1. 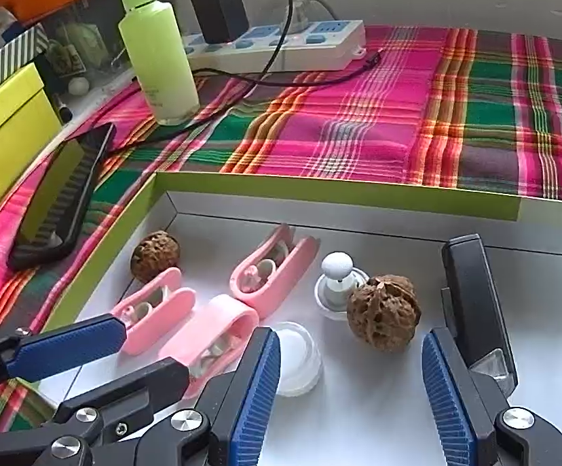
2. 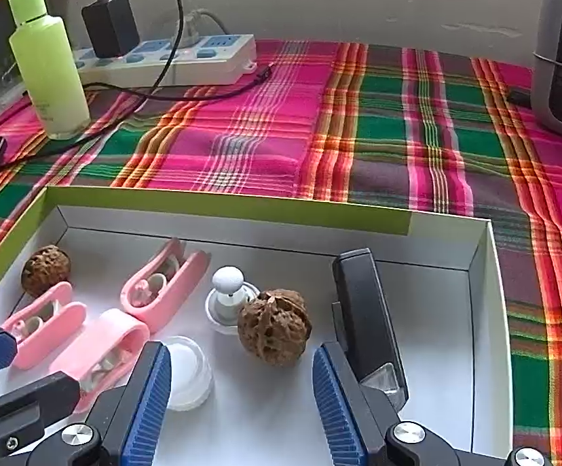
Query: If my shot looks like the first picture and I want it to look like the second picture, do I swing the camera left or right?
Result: right
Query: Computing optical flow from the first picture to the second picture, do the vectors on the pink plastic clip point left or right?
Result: left
